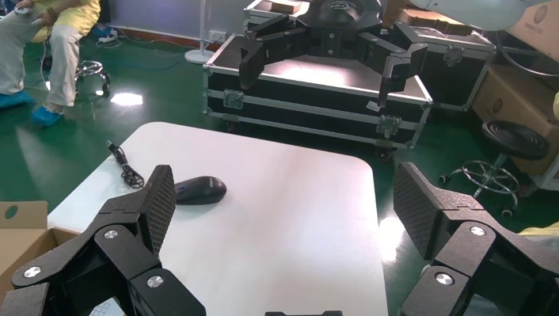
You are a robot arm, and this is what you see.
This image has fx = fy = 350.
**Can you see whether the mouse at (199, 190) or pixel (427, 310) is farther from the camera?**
mouse at (199, 190)

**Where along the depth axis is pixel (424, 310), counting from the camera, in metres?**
0.079

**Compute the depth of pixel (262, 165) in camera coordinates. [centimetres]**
76.5

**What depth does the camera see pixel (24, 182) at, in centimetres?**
162.9

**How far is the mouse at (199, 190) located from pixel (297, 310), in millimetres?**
280

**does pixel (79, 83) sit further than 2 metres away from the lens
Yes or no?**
yes

